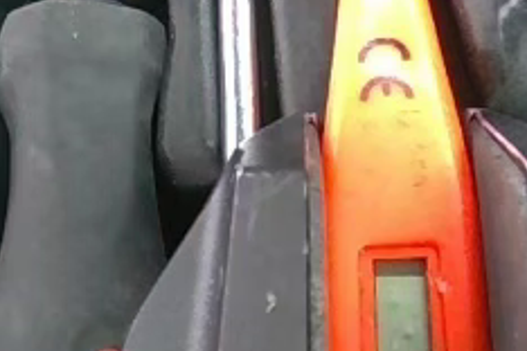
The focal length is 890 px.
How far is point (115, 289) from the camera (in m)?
0.096
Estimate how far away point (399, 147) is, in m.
0.091
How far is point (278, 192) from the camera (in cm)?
8.3
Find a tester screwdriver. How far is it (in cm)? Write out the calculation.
Position in the image: (392, 345)
Edges: (325, 191), (474, 190)
Size in the image = √((474 - 325)² + (191 - 190)²) = 149 px
Real size ≈ 1.5 cm
Depth = focal length × real size / size in the image = 890 × 1.5 / 149 = 9.0 cm
